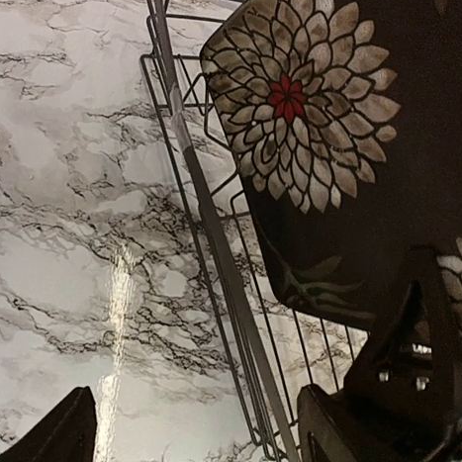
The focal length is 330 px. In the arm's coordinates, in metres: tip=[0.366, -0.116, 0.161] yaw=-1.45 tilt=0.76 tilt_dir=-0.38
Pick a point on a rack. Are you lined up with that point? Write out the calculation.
Rack: pixel (309, 348)
Where the gripper would land if lowered vertically: (109, 350)
Offset right in the picture ~ 0.190 m
Offset up in the picture ~ -0.013 m
Picture right, in the arm's axes = (cos(yaw), sin(yaw)) = (cos(-1.45), sin(-1.45)) = (0.121, -0.993)
Picture up, in the arm's axes = (-sin(yaw), cos(yaw)) = (0.993, 0.121)
Move = offset right * picture right + offset up * picture up = 0.190 * (0.121, -0.993) + (-0.013) * (0.993, 0.121) = (0.010, -0.190) m
Goal = tip + move = (0.366, -0.116) + (0.010, -0.190) = (0.376, -0.306) m
Length of the move = sqrt(0.010**2 + (-0.190)**2) = 0.190 m
Lined up (within 0.02 m)? 0.190 >= 0.02, so no
